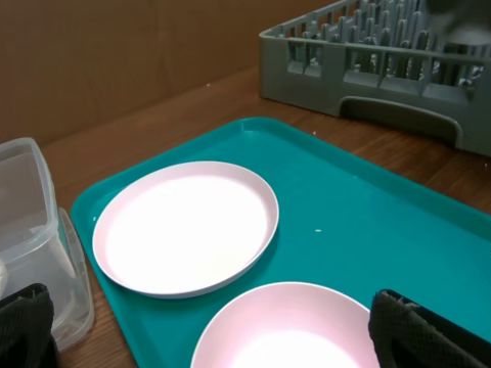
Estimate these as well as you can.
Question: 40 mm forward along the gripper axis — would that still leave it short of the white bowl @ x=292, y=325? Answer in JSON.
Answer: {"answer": true}

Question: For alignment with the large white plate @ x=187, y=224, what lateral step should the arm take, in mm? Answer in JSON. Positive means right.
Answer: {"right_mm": -26}

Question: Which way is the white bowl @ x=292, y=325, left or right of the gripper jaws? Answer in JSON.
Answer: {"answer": "right"}

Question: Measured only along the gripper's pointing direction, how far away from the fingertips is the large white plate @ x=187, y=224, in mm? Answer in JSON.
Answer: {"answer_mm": 224}

